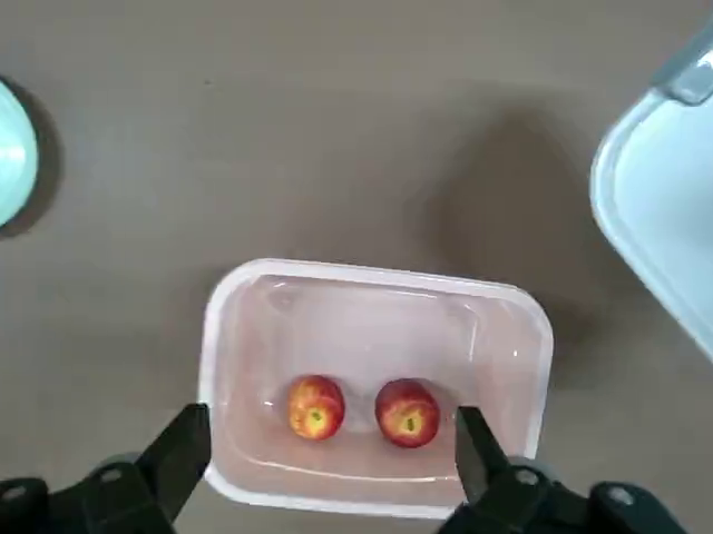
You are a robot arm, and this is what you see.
1. Is the lid at x=652, y=171 on the gripper's right or left side?
Right.
2. What is the forward (approach-axis) distance from the jaw tips to the lid at x=652, y=171? In centimetres, please.
Roughly 17.3 centimetres.
3. Is the apple at x=407, y=411 located at the right of the gripper, in this picture? Yes or no?
Yes.
4. how far away is the apple at x=407, y=411 from the camera in this shot
In centimetres, please.
Roughly 48.6 centimetres.
5. For alignment with the lid at x=652, y=171, how much vertical motion in the tool frame does the gripper need? In centimetres, please.
Up 10.4 centimetres.
